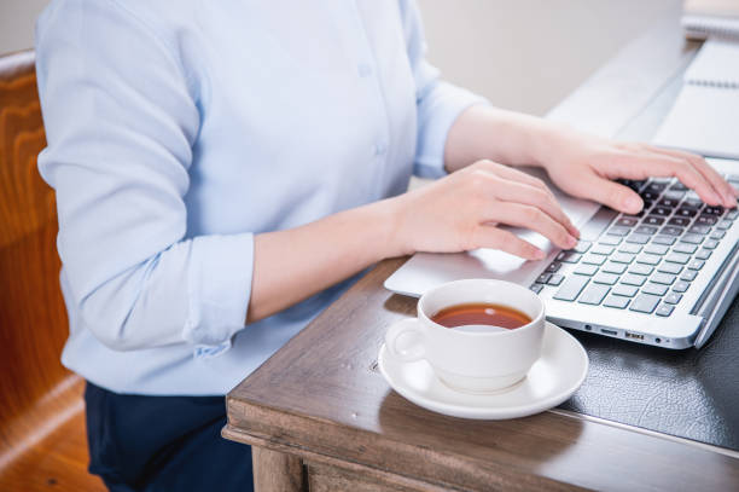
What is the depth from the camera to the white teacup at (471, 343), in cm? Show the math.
Opposite edges: (384, 336), (543, 335)
True span parallel to the image plane ≈ 10.8 cm
Span in pixels = √((543 − 384)² + (336 − 335)²) = 159 px
Focal length ≈ 780 px
Depth = focal length × true span / span in pixels = 780 × 10.8 / 159 = 53.0 cm
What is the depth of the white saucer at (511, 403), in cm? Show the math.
Opposite edges: (386, 383), (589, 358)
True span parallel to the image plane ≈ 14.2 cm
Span in pixels = √((589 − 386)² + (383 − 358)²) = 205 px
Depth = focal length × true span / span in pixels = 780 × 14.2 / 205 = 54.0 cm
